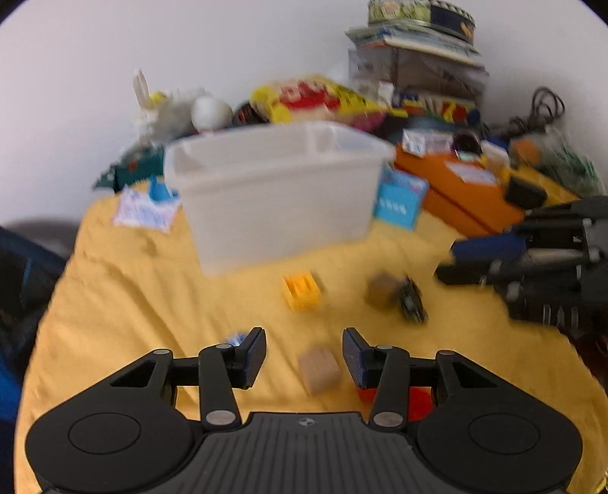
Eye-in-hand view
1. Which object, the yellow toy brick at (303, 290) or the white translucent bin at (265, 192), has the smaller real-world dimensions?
yellow toy brick
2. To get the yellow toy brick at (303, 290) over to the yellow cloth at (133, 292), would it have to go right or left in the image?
left
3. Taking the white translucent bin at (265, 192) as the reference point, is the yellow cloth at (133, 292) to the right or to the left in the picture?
left
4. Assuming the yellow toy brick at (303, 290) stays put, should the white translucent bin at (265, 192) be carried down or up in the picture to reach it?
down
